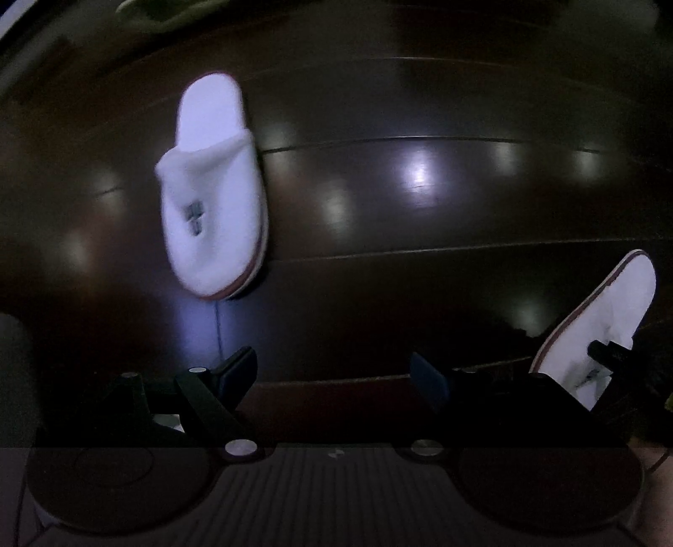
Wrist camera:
What is the depth value of the spot at (155,272) in cm? Reply in plain English.
Approximately 29.4 cm.
Work out how far the spot at (383,133) is from the camera's viewpoint. Answer in cm. Reply in plain English.
It's roughly 28.8 cm from the lens.
how far away is the spot at (131,215) from the camera in this shot
Answer in cm. Reply in plain English.
29.8 cm.
Can you tell how far the spot at (498,76) is from the camera in cm? Reply in plain English.
Approximately 28.5 cm.
What distance separates the spot at (137,258) from the camera in cm? Reply in plain English.
The spot at (137,258) sits about 29.6 cm away.
Find the depth of the spot at (119,126). Answer in cm. Reply in plain English.
Close to 30.5 cm.
